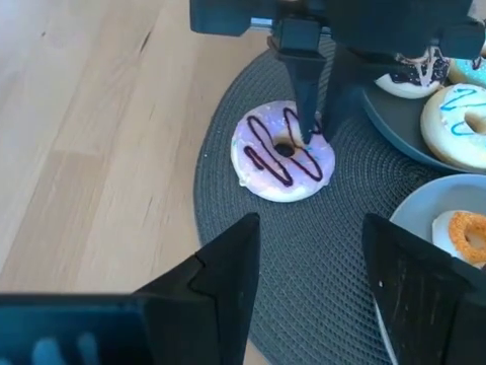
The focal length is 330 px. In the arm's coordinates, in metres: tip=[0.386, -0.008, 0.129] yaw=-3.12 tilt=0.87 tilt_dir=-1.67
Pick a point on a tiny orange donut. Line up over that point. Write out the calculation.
Tiny orange donut: at (475, 236)
Going straight down, the gripper lands at: (265, 300)
Error right in the picture ≈ 0.150 m
Error up in the picture ≈ 0.044 m
Picture right, in the arm's axes = (cos(yaw), sin(yaw)) = (cos(-3.12), sin(-3.12)) = (-1.000, -0.022)
Picture up, in the arm's axes = (-sin(yaw), cos(yaw)) = (0.022, -1.000)
Move = error right × picture right + error up × picture up = 0.150 × (-1.000, -0.022) + 0.044 × (0.022, -1.000) = (-0.149, -0.047) m
New position = tip + move = (0.386, -0.008) + (-0.149, -0.047) = (0.237, -0.055) m
Distance to move = √((-0.149)² + (-0.047)²) = 0.156 m
Lined up to begin with (within 0.02 m)? 0.156 ≥ 0.02, so no
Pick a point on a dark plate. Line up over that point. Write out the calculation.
Dark plate: at (394, 112)
Going straight down, the gripper lands at: (265, 300)
Error right in the picture ≈ 0.112 m
Error up in the picture ≈ 0.163 m
Picture right, in the arm's axes = (cos(yaw), sin(yaw)) = (cos(-3.12), sin(-3.12)) = (-1.000, -0.022)
Picture up, in the arm's axes = (-sin(yaw), cos(yaw)) = (0.022, -1.000)
Move = error right × picture right + error up × picture up = 0.112 × (-1.000, -0.022) + 0.163 × (0.022, -1.000) = (-0.108, -0.165) m
New position = tip + move = (0.386, -0.008) + (-0.108, -0.165) = (0.278, -0.173) m
Distance to move = √((-0.108)² + (-0.165)²) = 0.197 m
Lined up to begin with (within 0.02 m)? 0.197 ≥ 0.02, so no
